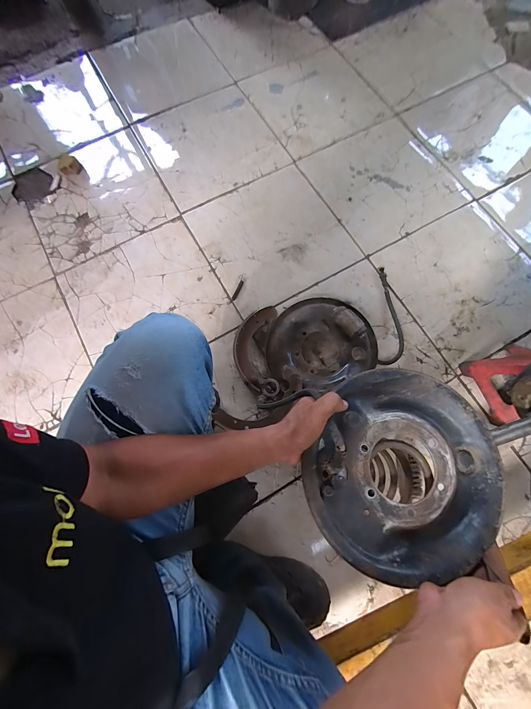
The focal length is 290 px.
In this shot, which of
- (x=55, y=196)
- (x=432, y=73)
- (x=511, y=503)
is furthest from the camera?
(x=432, y=73)

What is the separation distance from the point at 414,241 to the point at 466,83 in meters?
0.623

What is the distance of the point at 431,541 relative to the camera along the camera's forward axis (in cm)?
38.8

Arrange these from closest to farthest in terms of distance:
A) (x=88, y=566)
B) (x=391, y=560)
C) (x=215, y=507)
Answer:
1. (x=88, y=566)
2. (x=391, y=560)
3. (x=215, y=507)

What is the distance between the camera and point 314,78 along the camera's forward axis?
0.977 metres

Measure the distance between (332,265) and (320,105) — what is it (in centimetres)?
57.7

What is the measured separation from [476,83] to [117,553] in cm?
152.4

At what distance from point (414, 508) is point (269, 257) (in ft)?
2.265

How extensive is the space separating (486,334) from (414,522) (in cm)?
61.4

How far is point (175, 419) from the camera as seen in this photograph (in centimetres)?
35.9

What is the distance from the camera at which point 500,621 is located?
288 millimetres

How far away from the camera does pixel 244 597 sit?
440 millimetres

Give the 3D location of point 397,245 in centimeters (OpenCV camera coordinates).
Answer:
(38.5, -31.8, 84.4)

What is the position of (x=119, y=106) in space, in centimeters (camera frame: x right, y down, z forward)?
(-48.5, -82.3, 96.3)

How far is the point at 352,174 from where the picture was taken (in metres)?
0.895

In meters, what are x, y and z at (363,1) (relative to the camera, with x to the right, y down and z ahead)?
(0.351, -1.257, 1.031)

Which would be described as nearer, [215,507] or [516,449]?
[215,507]

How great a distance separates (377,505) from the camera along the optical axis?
387 mm

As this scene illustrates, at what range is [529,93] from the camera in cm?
93.7

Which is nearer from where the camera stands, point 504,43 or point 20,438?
point 20,438

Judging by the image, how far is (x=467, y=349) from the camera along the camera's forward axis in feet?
2.502

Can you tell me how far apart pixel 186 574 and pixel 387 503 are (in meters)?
0.289
